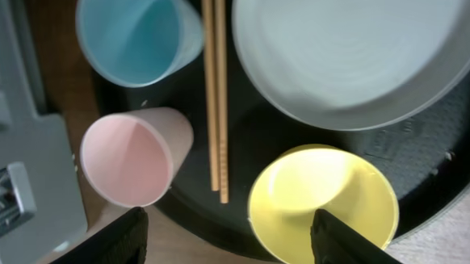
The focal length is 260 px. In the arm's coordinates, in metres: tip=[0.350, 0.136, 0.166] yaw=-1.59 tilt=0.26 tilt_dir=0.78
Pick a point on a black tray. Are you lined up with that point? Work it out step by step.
Black tray: pixel (428, 151)
Going straight down, the gripper lands at: (261, 118)
Gap right in the picture: about 0.151 m
Gap up in the picture: about -0.022 m
Picture right, in the arm's axes = (cos(yaw), sin(yaw)) = (cos(-1.59), sin(-1.59)) = (-0.019, -1.000)
Picture up, in the arm's axes = (-sin(yaw), cos(yaw)) = (1.000, -0.019)
Move = gap right * picture right + gap up * picture up = 0.151 * (-0.019, -1.000) + (-0.022) * (1.000, -0.019) = (-0.025, -0.151) m
New position = tip + move = (0.350, 0.136) + (-0.025, -0.151) = (0.325, -0.015) m
Distance to move = sqrt((-0.025)^2 + (-0.151)^2) = 0.153 m
Lined up (within 0.02 m)? 0.153 >= 0.02, so no
